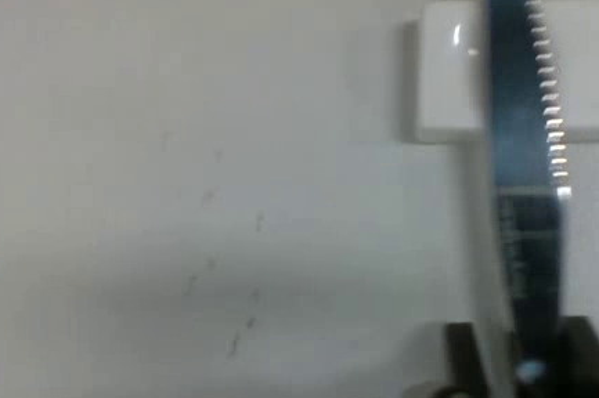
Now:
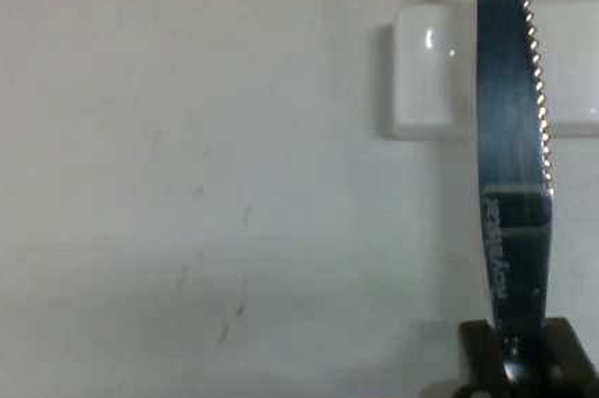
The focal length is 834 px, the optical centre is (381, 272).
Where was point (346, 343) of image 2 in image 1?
[365, 355]
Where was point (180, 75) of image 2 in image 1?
[194, 73]
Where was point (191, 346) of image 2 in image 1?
[203, 356]
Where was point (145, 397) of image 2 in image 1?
out of view
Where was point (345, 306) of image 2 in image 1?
[364, 316]
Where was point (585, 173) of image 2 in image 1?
out of view
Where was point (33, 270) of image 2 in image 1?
[39, 275]
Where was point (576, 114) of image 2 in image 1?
out of view
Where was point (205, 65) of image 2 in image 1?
[220, 63]
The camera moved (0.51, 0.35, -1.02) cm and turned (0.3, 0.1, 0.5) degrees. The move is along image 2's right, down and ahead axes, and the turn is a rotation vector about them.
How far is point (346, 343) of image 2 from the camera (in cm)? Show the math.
Match in image 1: (365, 355)
Lens distortion: small
With the camera's turn undone = (365, 355) rotated by (-0.3, -0.1, -0.5) degrees = (364, 360)
Disparity in x = 364 - 346 = 18 px
Pixels from centre = 364 - 381 = -17 px
Depth = (focal length * move right - pixels from centre * move ahead) / disparity = (834 * 0.51 - (-17) * (-1.02)) / 18 = (425.34 - 17.34) / 18 = 408 / 18 = 22.7 cm
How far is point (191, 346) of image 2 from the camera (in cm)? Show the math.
Match in image 1: (203, 356)
Lens distortion: small
With the camera's turn undone = (203, 356) rotated by (-0.3, -0.1, -0.5) degrees = (202, 362)
Disparity in y = 362 - 346 = 16 px
Pixels from centre = 362 - 272 = 90 px
Depth = (focal length * move down - pixels from centre * move ahead) / disparity = (834 * 0.35 - 90 * (-1.02)) / 16 = (291.9 - (-91.8)) / 16 = 383.7 / 16 = 24.0 cm
